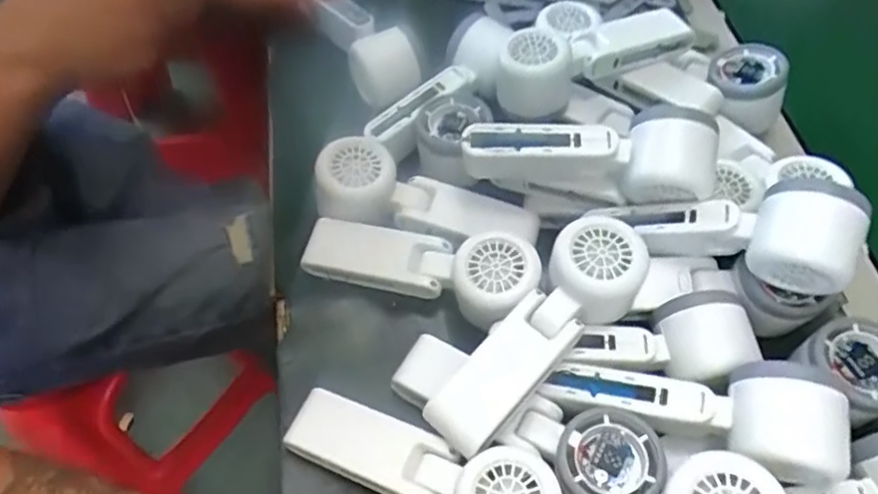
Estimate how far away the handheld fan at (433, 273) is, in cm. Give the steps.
Opposite edges: (316, 223), (528, 292)
Physical size ~ 15.3 cm
Size in pixels = sqrt((528 - 316)**2 + (292 - 223)**2) = 223 px
Focal length ~ 630 px
Distance = focal length * physical size / size in pixels = 630 * 15.3 / 223 = 43.2 cm
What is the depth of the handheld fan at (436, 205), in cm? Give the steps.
Opposite edges: (313, 170), (538, 216)
Physical size ~ 16.5 cm
Size in pixels = sqrt((538 - 313)**2 + (216 - 170)**2) = 230 px
Distance = focal length * physical size / size in pixels = 630 * 16.5 / 230 = 45.2 cm
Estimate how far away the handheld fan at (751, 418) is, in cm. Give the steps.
Opposite edges: (553, 372), (851, 467)
Physical size ~ 18.2 cm
Size in pixels = sqrt((851 - 553)**2 + (467 - 372)**2) = 313 px
Distance = focal length * physical size / size in pixels = 630 * 18.2 / 313 = 36.6 cm
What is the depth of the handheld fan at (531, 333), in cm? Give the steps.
Opposite edges: (629, 225), (454, 449)
Physical size ~ 17.3 cm
Size in pixels = sqrt((629 - 454)**2 + (449 - 225)**2) = 284 px
Distance = focal length * physical size / size in pixels = 630 * 17.3 / 284 = 38.4 cm
